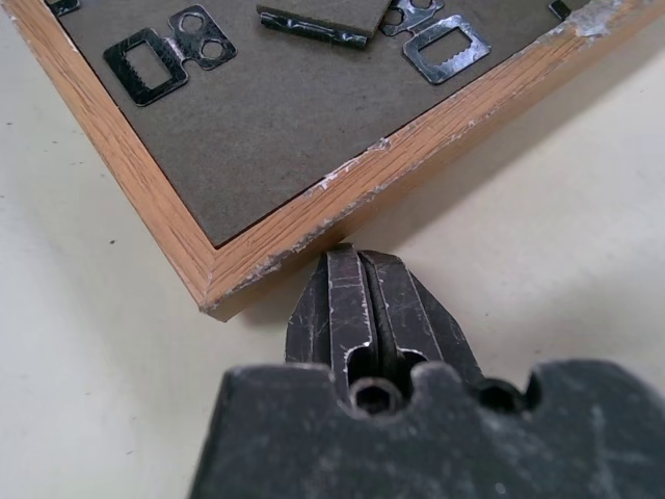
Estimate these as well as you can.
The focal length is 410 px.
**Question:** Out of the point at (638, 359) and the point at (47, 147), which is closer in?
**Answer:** The point at (638, 359).

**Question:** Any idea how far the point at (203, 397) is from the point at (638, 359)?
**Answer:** 11.2cm.

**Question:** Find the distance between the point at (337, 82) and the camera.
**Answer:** 10.8cm.

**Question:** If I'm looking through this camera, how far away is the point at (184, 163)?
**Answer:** 10.1cm.

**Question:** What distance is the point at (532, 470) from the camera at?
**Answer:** 4.2cm.

